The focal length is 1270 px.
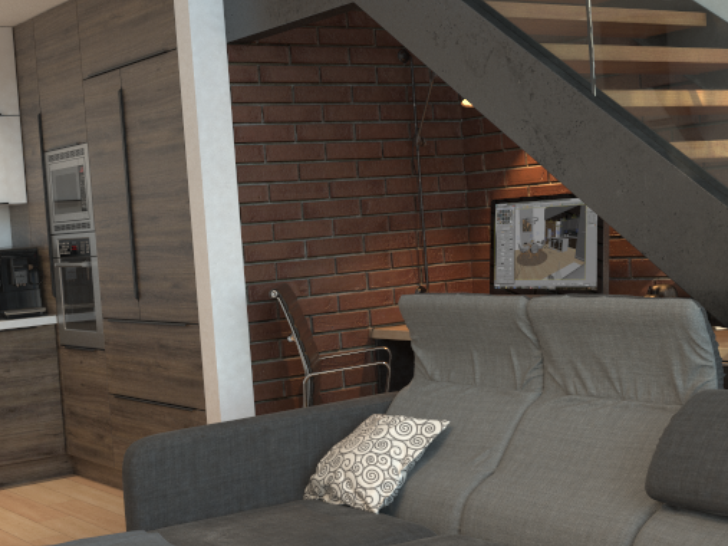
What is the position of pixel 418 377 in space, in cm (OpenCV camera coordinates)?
(18, 34, 417)

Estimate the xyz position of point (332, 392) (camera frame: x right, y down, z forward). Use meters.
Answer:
(-0.14, 0.52, 5.58)

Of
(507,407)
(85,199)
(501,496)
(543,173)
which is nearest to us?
(501,496)

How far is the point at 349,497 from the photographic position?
373 cm

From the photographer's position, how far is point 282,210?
5452mm

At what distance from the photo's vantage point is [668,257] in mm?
3356

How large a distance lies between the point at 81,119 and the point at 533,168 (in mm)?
2240

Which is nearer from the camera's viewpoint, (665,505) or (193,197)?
(665,505)

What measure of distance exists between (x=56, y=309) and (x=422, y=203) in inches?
85.4

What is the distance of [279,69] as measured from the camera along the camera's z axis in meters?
5.44

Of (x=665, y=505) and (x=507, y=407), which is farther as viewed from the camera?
(x=507, y=407)

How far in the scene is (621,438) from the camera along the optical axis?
3261 mm

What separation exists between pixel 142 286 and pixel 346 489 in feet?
7.73

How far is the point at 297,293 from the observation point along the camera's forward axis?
216 inches

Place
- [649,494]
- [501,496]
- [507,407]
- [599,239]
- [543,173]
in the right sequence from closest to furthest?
[649,494] < [501,496] < [507,407] < [599,239] < [543,173]

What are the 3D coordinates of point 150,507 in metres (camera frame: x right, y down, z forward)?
(-0.61, 0.67, 3.70)

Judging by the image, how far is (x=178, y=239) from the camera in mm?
5473

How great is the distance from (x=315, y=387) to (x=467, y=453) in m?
1.42

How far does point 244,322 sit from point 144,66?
1225 millimetres

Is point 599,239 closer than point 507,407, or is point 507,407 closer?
point 507,407

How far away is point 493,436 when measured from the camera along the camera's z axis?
365 cm

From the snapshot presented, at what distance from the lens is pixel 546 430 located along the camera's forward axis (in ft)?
11.5

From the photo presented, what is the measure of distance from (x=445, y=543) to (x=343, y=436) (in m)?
0.90
